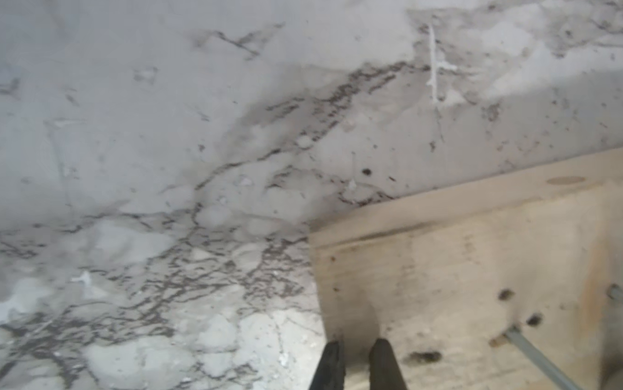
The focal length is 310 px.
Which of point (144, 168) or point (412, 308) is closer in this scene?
point (412, 308)

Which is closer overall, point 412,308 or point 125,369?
point 412,308

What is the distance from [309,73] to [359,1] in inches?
1.26

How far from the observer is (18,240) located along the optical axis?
12.8cm

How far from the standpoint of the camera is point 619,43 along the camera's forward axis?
0.390 feet

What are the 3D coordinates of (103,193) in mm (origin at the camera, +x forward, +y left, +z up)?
(125, 75, 1)

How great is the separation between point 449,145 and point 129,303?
0.466 ft

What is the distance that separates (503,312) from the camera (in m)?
0.096

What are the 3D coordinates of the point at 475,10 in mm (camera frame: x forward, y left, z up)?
(115, -67, 70)

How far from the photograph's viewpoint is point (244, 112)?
0.397 ft

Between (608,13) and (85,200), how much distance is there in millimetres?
224

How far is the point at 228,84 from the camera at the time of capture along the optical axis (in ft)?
0.390

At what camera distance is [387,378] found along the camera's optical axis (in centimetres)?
7.7

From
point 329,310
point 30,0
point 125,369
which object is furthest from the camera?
point 125,369

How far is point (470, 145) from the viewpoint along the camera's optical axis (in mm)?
125

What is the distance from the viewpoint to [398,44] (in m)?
0.117

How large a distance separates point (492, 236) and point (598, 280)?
1.80 inches

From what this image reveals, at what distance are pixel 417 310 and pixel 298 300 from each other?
5.8cm

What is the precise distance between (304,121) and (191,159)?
1.75 inches

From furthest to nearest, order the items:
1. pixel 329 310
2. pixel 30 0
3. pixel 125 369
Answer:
pixel 125 369 > pixel 30 0 > pixel 329 310

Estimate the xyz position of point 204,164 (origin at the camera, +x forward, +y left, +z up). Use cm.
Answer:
(12.4, 4.0, 1.1)

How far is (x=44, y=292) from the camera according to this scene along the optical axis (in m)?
0.132

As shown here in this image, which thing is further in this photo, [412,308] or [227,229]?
[227,229]
